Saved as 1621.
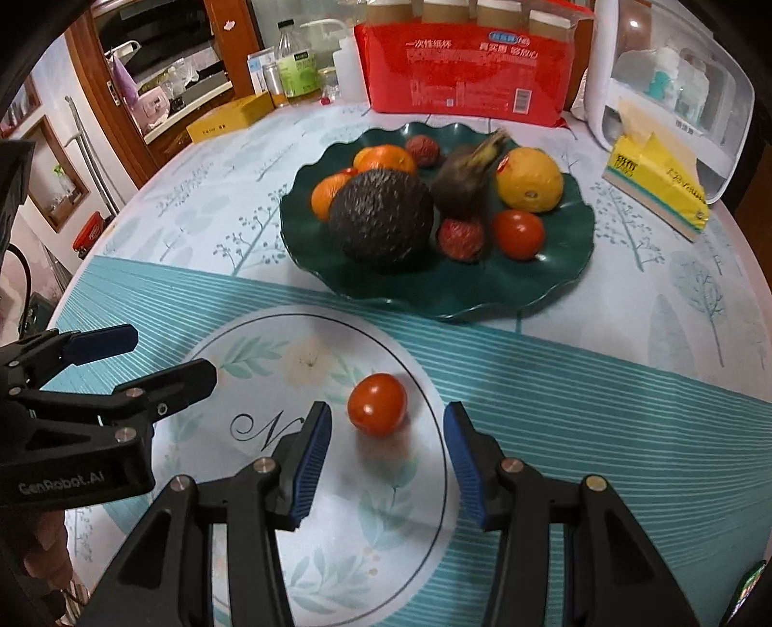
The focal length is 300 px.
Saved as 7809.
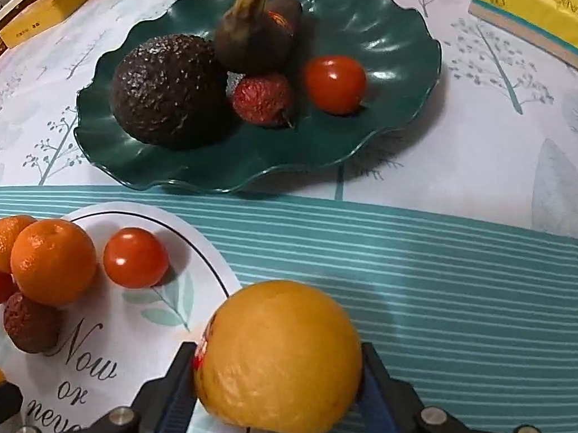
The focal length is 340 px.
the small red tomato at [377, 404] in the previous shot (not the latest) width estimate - 0.029 meters
